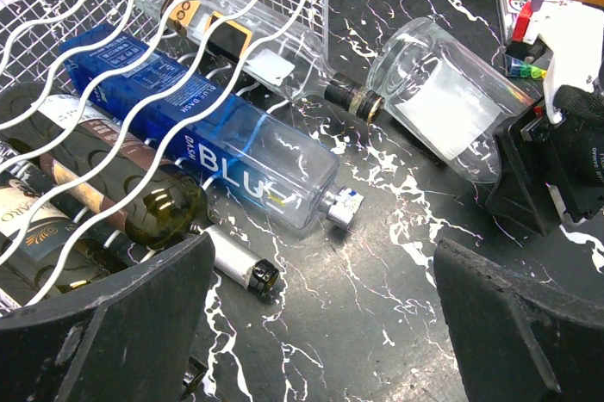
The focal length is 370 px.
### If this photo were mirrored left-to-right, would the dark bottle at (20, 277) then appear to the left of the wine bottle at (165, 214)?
no

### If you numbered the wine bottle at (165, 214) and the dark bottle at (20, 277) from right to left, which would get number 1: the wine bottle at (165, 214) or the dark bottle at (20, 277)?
the wine bottle

